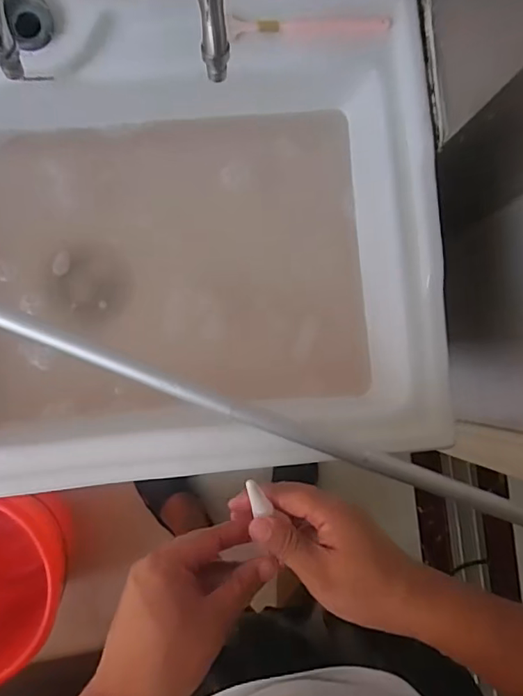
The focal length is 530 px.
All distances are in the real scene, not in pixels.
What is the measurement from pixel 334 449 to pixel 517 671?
0.260 meters

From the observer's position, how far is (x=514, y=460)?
0.832 m

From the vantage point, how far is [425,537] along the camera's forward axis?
141.0 cm

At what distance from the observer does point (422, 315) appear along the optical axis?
1.936 feet

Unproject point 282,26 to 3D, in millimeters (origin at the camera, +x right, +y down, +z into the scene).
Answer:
(23, -348, 575)

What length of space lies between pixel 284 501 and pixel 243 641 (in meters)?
0.295

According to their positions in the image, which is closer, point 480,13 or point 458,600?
point 458,600

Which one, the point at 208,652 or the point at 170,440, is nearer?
the point at 208,652

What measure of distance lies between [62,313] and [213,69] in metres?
0.348

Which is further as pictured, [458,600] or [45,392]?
[45,392]

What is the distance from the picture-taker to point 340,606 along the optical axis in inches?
14.05

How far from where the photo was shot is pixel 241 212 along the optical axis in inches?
26.43

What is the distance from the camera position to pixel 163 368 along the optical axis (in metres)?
0.639

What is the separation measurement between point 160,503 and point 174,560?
3.295 ft

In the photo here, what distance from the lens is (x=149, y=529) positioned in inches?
48.65

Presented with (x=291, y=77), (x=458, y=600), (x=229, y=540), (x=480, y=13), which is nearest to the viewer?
(x=458, y=600)

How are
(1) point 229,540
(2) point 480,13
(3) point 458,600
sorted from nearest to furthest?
1. (3) point 458,600
2. (1) point 229,540
3. (2) point 480,13

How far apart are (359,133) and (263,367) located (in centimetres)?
31.5

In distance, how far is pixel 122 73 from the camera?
0.591 metres

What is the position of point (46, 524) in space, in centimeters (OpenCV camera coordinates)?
(-41.6, 34.3, 103.2)

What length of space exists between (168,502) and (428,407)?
87.0 centimetres

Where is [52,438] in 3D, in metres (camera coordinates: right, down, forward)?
(-0.232, 0.101, 0.591)

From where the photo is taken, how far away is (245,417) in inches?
21.06
